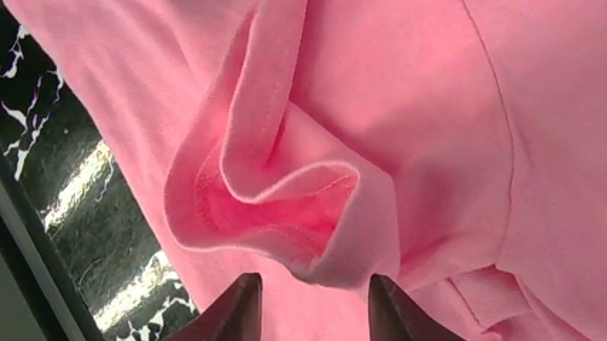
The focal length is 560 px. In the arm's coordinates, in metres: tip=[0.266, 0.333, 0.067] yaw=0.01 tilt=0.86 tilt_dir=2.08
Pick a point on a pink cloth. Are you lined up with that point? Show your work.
Pink cloth: pixel (486, 93)
Spot straight below the gripper: (313, 286)
Offset right in the picture: about 0.035 m
Offset up in the picture: about 0.052 m
Picture right, in the arm's axes = (cos(yaw), sin(yaw)) = (cos(0.01), sin(0.01)) = (1.000, 0.010)
Picture up, in the arm's axes = (-sin(yaw), cos(yaw)) = (-0.010, 1.000)
Move = offset right * picture right + offset up * picture up = 0.035 * (1.000, 0.010) + 0.052 * (-0.010, 1.000) = (0.034, 0.052) m
Goal = tip + move = (0.266, 0.333) + (0.034, 0.052) = (0.300, 0.385) m
Distance to move = sqrt(0.034^2 + 0.052^2) = 0.062 m
Lined up (within 0.02 m)? 0.062 >= 0.02, so no
